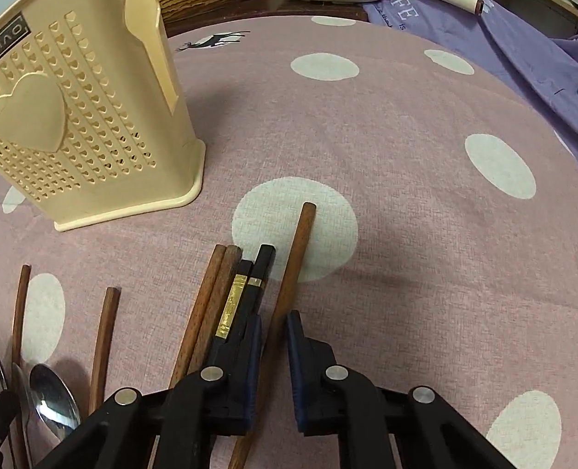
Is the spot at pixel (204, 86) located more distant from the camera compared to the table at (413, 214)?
yes
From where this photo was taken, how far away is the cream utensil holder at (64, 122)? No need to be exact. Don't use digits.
ninety-six millimetres
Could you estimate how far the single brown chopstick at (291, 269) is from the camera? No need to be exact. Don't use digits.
one hundred thirty-seven millimetres
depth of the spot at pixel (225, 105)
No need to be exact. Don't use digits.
two hundred twenty-four millimetres
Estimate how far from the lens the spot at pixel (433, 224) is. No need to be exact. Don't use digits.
one hundred fifty millimetres
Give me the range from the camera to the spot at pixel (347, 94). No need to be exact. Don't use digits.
two hundred twenty-two millimetres
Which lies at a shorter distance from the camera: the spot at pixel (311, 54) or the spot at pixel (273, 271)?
the spot at pixel (273, 271)
